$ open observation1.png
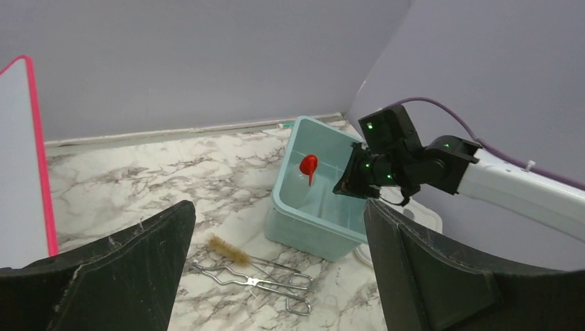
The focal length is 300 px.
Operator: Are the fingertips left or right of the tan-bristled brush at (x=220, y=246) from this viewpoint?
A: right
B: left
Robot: A
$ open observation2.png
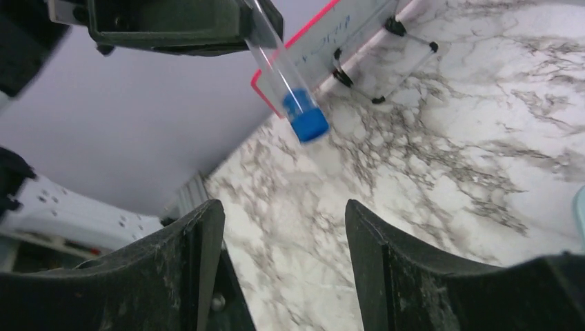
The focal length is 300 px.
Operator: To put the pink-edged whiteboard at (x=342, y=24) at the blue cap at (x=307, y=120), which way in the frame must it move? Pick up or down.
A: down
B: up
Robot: A
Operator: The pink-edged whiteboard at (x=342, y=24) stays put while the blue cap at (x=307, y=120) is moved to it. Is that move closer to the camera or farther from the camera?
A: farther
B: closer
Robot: A
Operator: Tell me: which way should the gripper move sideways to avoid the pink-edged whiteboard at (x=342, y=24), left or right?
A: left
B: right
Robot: A
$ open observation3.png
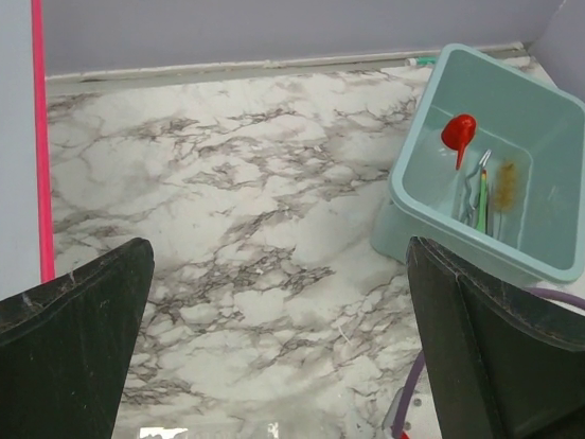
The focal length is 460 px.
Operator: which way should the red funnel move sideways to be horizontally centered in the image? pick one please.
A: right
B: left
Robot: B
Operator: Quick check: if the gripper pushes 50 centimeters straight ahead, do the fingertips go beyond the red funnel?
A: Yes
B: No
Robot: A
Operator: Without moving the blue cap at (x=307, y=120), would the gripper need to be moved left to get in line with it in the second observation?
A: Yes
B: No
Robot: B
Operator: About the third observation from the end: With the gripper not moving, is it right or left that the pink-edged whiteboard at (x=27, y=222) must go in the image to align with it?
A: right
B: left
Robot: A
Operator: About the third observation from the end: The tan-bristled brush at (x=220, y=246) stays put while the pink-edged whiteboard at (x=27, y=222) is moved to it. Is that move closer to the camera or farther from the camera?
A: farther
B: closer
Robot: A
